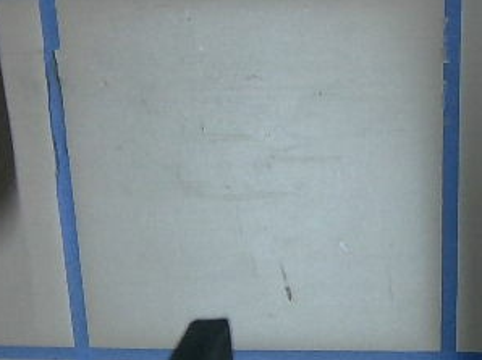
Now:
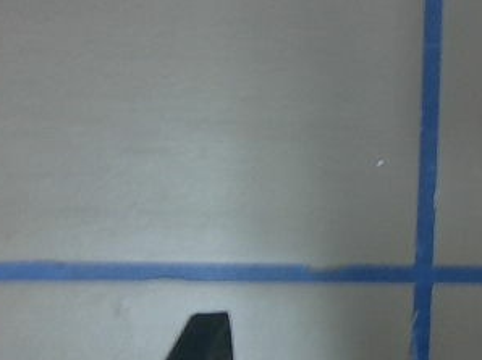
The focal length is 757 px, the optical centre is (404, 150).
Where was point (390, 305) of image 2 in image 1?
[423, 13]
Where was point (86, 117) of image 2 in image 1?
out of view
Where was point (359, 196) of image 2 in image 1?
out of view
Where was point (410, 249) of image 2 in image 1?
out of view
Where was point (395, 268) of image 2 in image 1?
out of view
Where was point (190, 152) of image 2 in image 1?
out of view
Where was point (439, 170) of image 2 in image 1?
out of view
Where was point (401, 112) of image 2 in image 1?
out of view
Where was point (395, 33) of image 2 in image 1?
out of view
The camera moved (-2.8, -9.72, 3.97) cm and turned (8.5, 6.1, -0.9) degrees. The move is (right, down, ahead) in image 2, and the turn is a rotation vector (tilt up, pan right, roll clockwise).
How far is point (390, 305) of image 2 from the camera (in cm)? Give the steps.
Match in image 1: (423, 13)
Lens distortion: small
With the camera's turn undone = (423, 13) rotated by (-8.5, -6.1, 0.9) degrees = (344, 126)
Disparity in y = 126 − 305 = -179 px
Pixels from centre = 126 − 150 = -24 px
Depth = (focal length × move down − pixels from centre × move ahead) / disparity = (757 × (-9.72) − (-24) × 3.97) / (-179) = (-7358.04 − (-95.28)) / (-179) = -7262.76 / (-179) = 40.6 cm
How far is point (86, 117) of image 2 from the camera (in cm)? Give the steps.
Match in image 1: out of view, so can't triangulate
Depth by eye ≈ 38.7 cm
